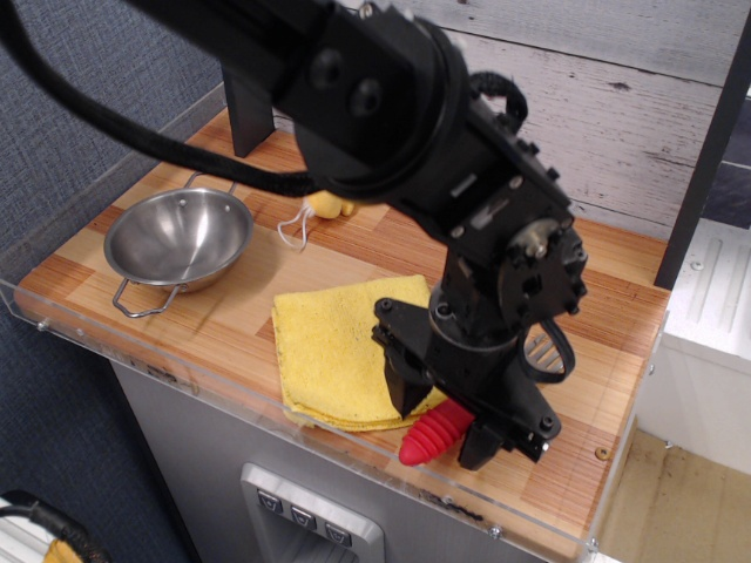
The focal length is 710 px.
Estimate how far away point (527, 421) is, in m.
0.310
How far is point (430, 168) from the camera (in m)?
0.169
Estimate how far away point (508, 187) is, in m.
0.204
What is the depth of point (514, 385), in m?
0.321
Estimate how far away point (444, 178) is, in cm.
19.7
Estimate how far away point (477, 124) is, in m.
0.188
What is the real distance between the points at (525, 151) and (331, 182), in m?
0.064
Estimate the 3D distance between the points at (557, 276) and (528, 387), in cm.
8.6
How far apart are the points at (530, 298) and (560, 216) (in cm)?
3.8
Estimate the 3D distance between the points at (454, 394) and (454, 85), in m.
0.203
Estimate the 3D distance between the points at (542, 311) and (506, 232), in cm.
5.8
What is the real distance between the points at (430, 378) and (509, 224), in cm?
14.6
